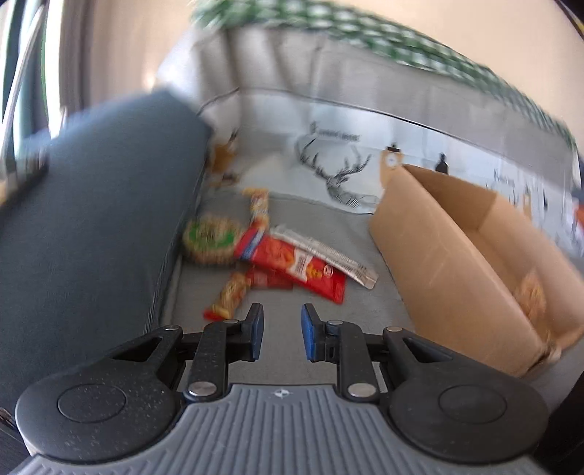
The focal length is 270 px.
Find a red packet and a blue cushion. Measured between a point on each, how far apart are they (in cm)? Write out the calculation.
Red packet: at (258, 248), depth ~ 33.6 cm
Blue cushion: at (88, 244), depth ~ 12.9 cm
Difference in the image plane ~ 8.3 cm
Depth difference = 33.6 - 12.9 = 20.7 cm
Total distance = sqrt(difference in the image plane**2 + depth difference**2) = sqrt(8.3**2 + 20.7**2) = 22.3 cm
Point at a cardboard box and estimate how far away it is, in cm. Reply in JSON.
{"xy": [457, 248], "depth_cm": 24.3}
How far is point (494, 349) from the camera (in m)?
0.173
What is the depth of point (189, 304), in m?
0.278
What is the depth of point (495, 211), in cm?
43.9
